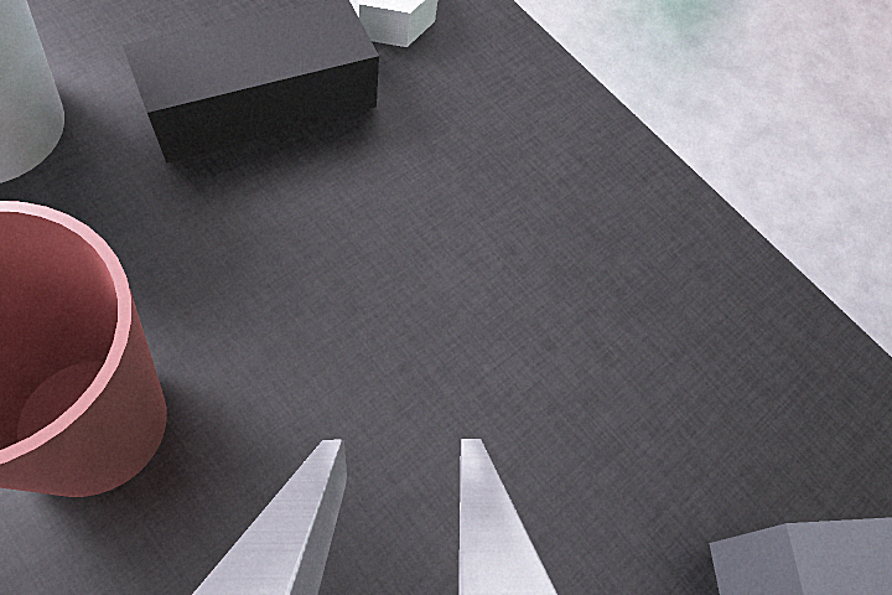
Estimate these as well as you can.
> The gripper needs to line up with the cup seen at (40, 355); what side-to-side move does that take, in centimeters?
Probably 12.6cm left.
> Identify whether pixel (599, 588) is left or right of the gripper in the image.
I'd say right.
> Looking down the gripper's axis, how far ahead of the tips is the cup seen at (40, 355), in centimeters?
11.3cm.
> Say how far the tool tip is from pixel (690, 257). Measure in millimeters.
222mm.
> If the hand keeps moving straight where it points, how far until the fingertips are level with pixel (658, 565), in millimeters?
About 104mm, forward only.
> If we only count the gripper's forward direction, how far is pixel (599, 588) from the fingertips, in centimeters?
9.6cm along the approach axis.
